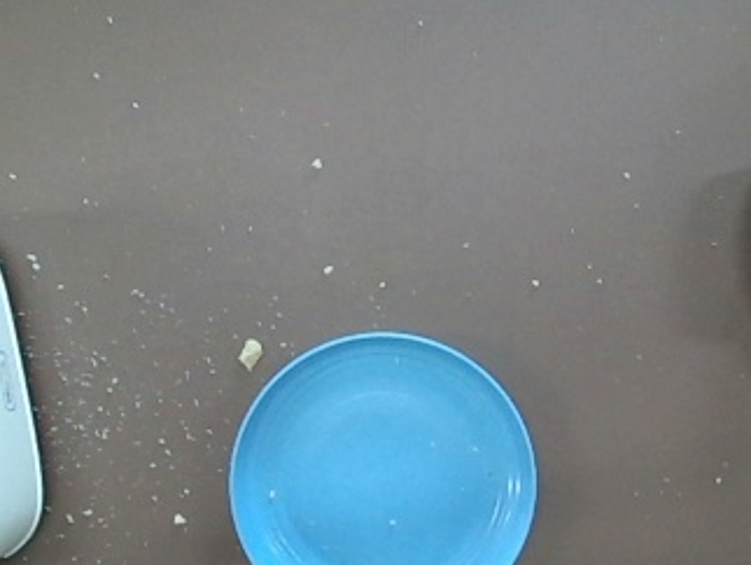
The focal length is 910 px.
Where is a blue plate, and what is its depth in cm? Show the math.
Pixel: (383, 463)
Opposite edges: (232, 484), (535, 484)
Size in pixels = 535 - 232 = 303 px
True size: about 19.6 cm
Distance from the camera = focal length * true size / size in pixels = 910 * 19.6 / 303 = 58.9 cm
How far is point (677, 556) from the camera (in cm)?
61.0
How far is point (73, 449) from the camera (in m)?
0.60
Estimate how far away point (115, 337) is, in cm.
59.8
